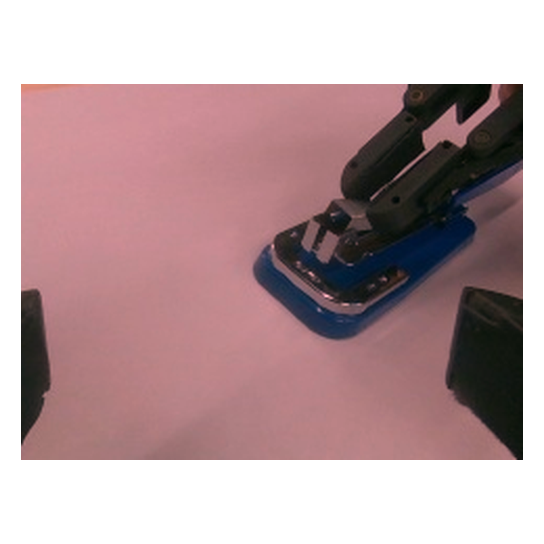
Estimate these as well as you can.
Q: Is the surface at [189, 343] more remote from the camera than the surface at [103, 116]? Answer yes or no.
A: no
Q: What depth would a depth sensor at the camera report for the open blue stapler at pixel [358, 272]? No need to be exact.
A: 21cm
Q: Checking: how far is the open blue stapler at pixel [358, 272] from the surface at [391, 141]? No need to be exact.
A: 6cm
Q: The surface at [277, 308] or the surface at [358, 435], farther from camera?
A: the surface at [277, 308]
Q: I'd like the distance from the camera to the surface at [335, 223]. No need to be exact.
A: 19cm
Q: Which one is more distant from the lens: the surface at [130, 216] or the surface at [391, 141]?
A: the surface at [130, 216]
